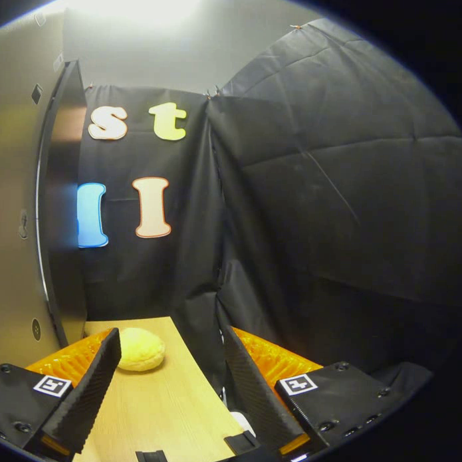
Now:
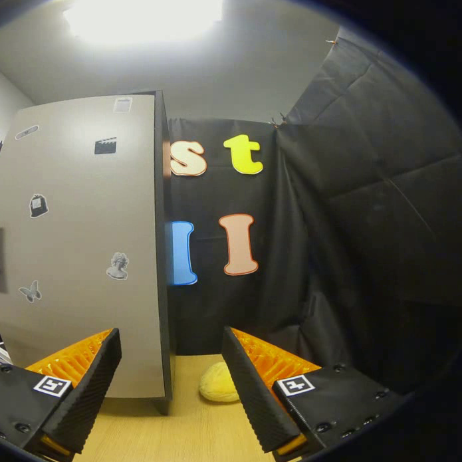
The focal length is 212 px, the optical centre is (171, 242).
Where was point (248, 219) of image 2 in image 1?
[163, 182]
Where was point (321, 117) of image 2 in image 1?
[253, 90]
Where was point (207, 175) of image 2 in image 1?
[126, 139]
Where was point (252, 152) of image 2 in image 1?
[177, 119]
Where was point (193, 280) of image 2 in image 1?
[103, 242]
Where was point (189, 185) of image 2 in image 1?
[105, 148]
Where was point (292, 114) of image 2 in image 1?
[226, 86]
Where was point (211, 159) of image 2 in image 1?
[132, 124]
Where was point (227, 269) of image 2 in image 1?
[139, 231]
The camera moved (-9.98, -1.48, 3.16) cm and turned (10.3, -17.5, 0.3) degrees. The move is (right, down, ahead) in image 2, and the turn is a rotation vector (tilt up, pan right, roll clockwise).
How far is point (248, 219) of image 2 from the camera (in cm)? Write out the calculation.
In image 1: (163, 182)
Lens distortion: too large to triangulate
Depth by eye: about 92.7 cm
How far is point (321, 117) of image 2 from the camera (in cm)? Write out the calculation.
In image 1: (253, 90)
Lens distortion: too large to triangulate
Depth by eye: about 55.7 cm
